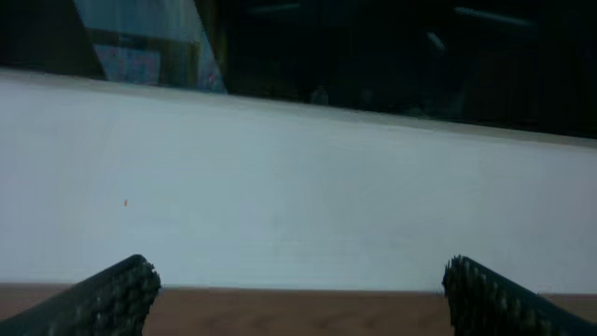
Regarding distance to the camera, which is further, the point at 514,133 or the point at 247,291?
the point at 514,133

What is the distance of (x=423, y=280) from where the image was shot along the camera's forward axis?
67.3 centimetres

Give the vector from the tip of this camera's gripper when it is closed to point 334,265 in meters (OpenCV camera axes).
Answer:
(0.070, 0.168, 0.535)

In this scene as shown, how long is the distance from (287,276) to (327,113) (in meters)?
0.338

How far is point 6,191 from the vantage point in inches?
19.90

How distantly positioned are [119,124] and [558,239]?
0.968 metres

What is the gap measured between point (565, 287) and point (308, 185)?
0.713 meters

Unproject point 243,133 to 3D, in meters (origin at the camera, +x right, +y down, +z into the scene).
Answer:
(-0.103, -0.062, 0.546)

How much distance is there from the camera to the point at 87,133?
50.5 centimetres

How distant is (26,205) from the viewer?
51.5cm

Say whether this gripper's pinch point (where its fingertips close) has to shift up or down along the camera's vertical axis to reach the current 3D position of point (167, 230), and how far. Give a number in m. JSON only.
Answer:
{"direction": "down", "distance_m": 0.080}

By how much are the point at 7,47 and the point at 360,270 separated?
774 mm

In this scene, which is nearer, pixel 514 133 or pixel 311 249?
pixel 311 249

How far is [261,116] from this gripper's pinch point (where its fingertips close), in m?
0.473

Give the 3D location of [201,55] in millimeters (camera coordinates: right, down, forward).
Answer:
(-186, -209, 558)

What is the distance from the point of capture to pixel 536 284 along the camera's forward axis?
0.728 metres

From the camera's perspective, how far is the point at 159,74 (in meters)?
0.555

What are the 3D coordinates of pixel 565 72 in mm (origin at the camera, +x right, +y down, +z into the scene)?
(596, -217, 676)

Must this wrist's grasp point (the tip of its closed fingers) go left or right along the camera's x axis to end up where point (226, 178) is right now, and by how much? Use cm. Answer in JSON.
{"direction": "left", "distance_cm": 13.7}

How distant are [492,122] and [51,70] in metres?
0.888

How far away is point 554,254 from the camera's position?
71.7 centimetres

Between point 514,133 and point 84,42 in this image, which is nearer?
point 84,42

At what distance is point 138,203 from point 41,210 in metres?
0.160

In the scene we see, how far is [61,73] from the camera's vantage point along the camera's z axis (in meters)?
0.536

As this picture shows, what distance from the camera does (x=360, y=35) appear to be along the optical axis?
59.3cm
